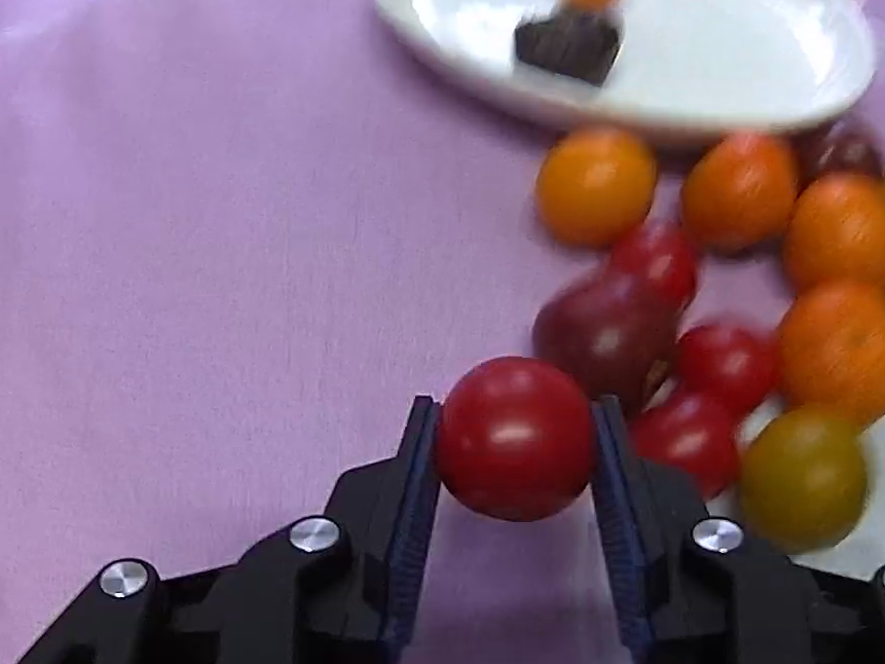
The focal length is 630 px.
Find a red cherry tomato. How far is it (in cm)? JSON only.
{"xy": [513, 436], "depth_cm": 10.2}
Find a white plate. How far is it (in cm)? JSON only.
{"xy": [741, 23], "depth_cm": 31.7}
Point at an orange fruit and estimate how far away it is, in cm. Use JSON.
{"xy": [844, 338], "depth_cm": 16.2}
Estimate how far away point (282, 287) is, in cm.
19.4
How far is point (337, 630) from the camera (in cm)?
6.5
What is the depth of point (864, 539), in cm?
15.5
